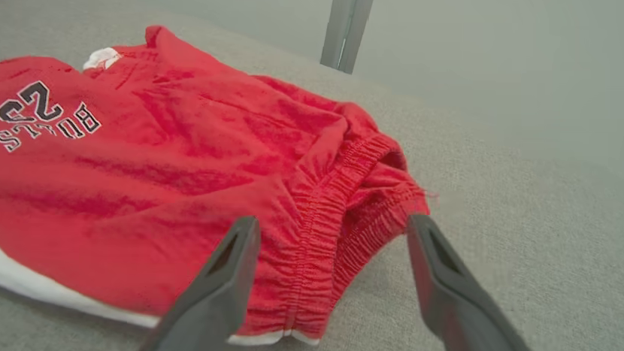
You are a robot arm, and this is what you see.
Query: What's the distance to the point at <453, 228> from the camera position in centimetres? Return JSON.
Result: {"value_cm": 25.8}
Query: Distance of the point at <452, 317> from the lens in centimetres? Return JSON.
Result: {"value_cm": 7.6}
Query: does the point at <295, 133> sit closer to the lens than the point at <389, 210> does
Return JSON.
Result: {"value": false}
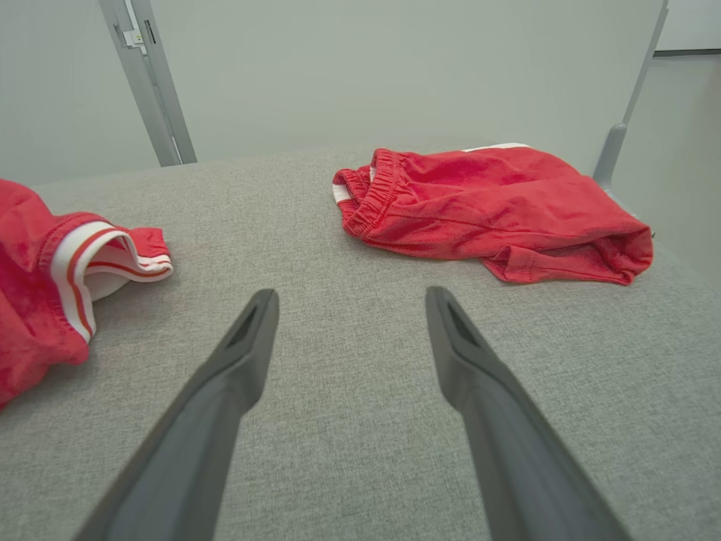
Query: What's the distance to the point at <569, 467> from the camera position in centimetres? Return JSON.
Result: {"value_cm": 6.2}
Query: Distance of the point at <568, 342> from the lens in centimetres? Return JSON.
Result: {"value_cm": 21.9}
Query: does the point at <571, 322> sit closer to the lens than the point at <162, 78> does
Return JSON.
Result: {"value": true}
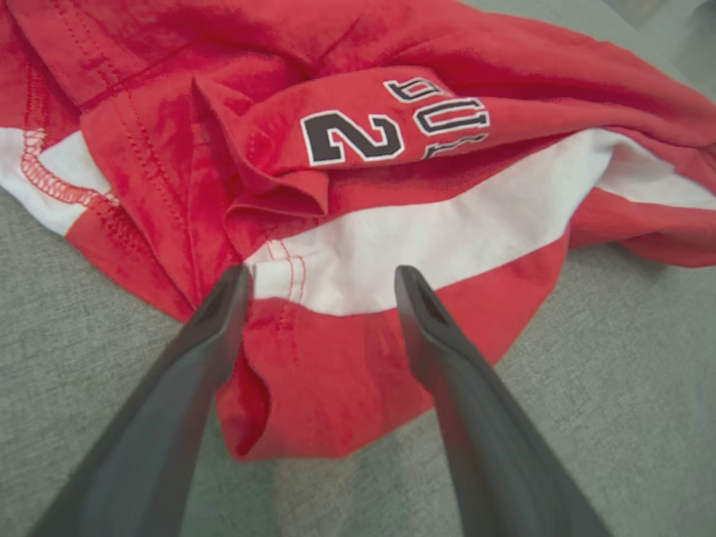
Query: What's the distance to the point at <542, 418> from the camera position in centimetres? Return JSON.
Result: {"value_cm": 14.1}
Query: Distance of the point at <12, 341> from the lens in centimetres? Return JSON.
Result: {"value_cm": 7.8}
Query: does the point at <268, 209> sit closer to the lens than the point at <628, 308> does
Return JSON.
Result: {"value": true}
